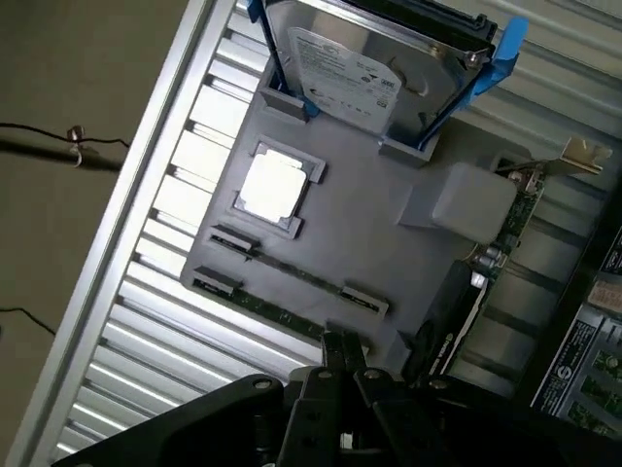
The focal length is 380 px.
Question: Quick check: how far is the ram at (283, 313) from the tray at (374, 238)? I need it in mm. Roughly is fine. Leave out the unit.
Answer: 92

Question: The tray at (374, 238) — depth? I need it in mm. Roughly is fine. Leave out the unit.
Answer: 298

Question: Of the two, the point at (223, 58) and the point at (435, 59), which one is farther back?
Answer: point at (223, 58)

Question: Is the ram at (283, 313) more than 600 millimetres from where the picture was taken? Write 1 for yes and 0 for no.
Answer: 0

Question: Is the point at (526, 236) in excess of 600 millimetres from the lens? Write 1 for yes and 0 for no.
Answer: 0

